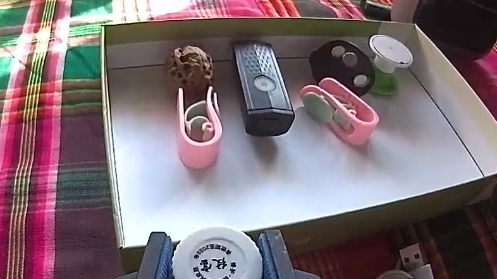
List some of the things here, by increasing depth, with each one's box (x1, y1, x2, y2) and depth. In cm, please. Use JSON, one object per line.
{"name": "black remote control", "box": [233, 42, 295, 136], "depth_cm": 20.7}
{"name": "pink plastic clip", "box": [177, 86, 222, 169], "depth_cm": 21.2}
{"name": "pink plastic clip", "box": [300, 77, 379, 146], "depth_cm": 21.8}
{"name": "black oval object", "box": [309, 40, 376, 97], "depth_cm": 25.1}

